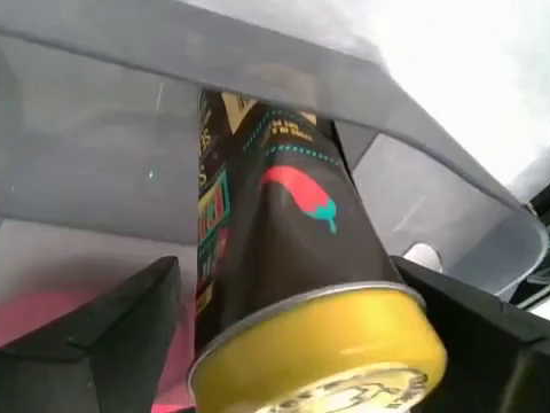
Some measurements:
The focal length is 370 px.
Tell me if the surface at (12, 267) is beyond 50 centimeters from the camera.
no

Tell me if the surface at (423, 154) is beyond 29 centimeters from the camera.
no

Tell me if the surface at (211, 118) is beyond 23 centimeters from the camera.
no

